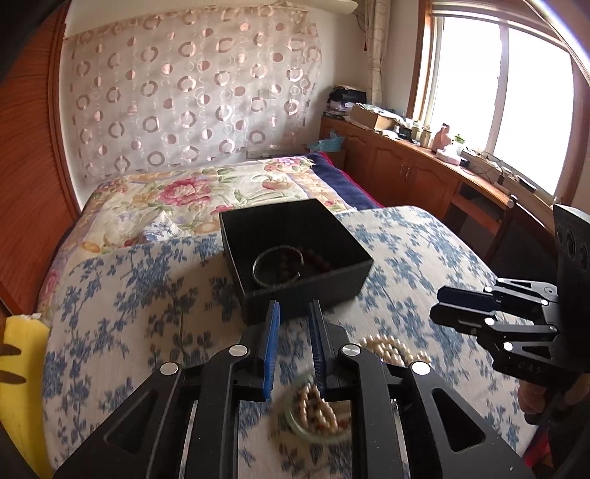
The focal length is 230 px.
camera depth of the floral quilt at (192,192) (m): 1.0
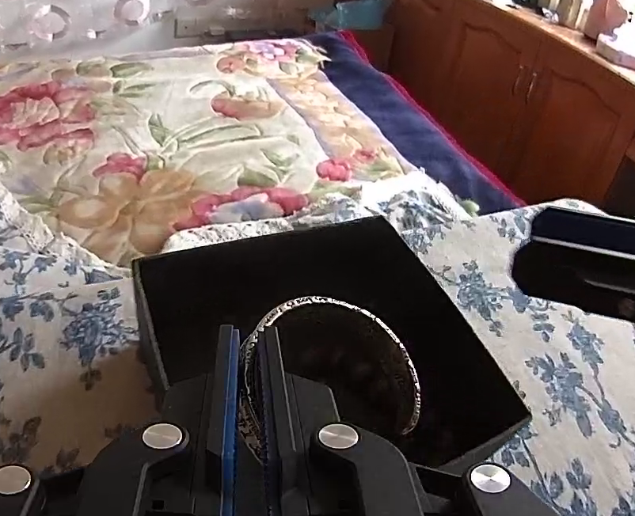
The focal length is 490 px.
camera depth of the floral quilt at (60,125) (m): 0.9
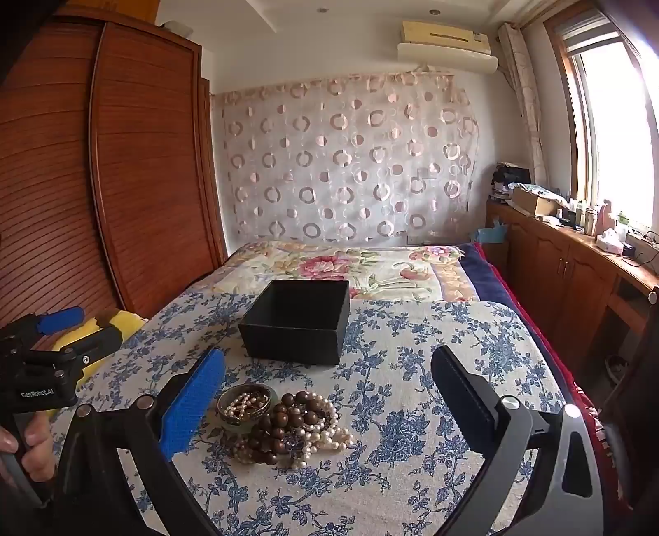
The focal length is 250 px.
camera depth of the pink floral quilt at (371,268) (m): 1.3
